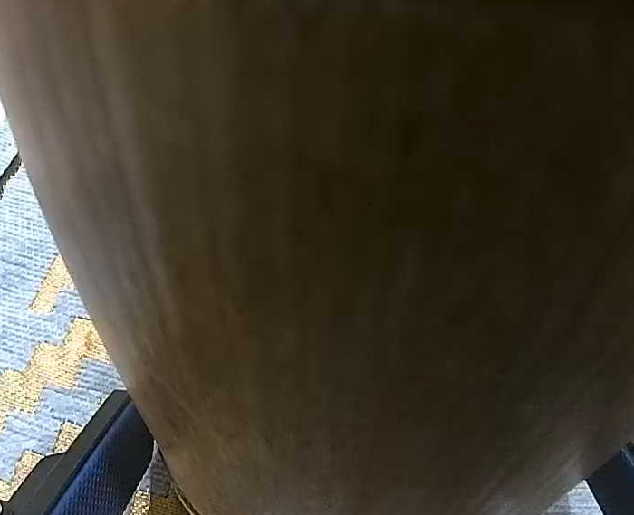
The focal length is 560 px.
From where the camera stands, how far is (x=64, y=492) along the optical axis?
0.262ft

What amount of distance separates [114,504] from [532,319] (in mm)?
86

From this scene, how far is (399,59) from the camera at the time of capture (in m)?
0.032

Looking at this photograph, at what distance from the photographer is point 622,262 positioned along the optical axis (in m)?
0.040

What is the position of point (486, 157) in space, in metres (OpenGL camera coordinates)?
(0.011, 0.007, -0.035)

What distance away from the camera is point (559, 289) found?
0.042m

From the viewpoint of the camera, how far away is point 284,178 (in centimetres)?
3.8

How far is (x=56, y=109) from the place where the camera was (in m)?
0.043

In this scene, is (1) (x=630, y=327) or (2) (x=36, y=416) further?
(2) (x=36, y=416)

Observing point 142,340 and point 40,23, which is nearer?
point 40,23

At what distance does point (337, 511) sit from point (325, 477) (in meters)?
0.010

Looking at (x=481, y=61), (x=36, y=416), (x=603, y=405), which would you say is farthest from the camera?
(x=36, y=416)

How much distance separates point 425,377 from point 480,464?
0.066 ft

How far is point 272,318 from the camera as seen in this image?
0.048 meters

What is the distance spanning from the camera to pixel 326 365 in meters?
0.050

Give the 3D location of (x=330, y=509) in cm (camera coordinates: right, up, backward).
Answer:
(0.1, -3.4, -7.1)

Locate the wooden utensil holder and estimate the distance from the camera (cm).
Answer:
(421, 197), 3.7 cm

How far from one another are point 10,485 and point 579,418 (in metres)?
0.121
